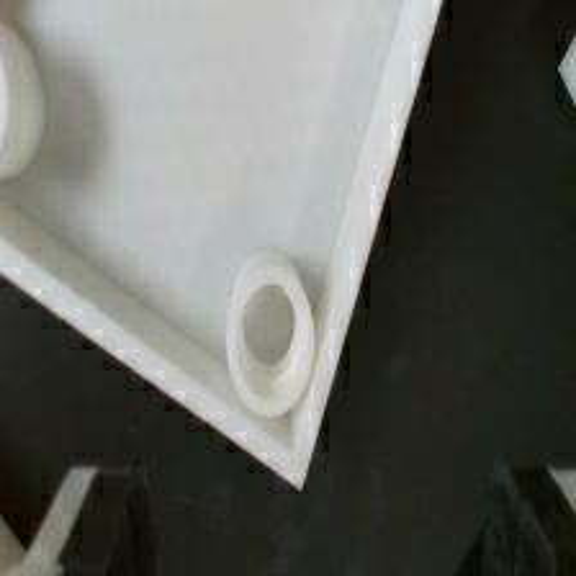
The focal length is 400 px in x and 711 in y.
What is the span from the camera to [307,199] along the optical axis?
0.564 feet

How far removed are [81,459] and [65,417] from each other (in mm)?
12

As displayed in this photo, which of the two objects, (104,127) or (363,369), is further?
(363,369)

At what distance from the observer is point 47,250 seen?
151 millimetres

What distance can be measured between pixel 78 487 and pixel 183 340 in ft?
0.299

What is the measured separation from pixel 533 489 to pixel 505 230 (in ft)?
0.430

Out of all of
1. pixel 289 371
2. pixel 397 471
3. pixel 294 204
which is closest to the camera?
pixel 289 371

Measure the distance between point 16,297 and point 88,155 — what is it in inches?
1.71

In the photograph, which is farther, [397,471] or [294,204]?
[397,471]

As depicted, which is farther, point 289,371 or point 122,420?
point 122,420

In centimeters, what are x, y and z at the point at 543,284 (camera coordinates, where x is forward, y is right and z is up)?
(19.3, 11.9, 0.0)

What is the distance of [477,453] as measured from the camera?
197mm

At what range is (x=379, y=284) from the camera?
18.2 cm

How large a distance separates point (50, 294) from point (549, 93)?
0.209m

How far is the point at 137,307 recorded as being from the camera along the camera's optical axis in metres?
0.164

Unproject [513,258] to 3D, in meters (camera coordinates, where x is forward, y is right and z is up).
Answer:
(0.190, 0.103, 0.007)

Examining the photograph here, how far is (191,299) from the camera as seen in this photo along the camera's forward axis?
0.558ft

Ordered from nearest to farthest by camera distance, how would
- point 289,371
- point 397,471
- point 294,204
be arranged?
point 289,371, point 294,204, point 397,471

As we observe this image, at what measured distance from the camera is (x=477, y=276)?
189 millimetres

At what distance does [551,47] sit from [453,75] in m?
0.047

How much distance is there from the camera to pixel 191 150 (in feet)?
0.539

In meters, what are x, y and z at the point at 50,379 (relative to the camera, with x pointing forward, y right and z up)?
(0.167, -0.099, -0.022)

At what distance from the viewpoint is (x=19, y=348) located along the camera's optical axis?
164 millimetres
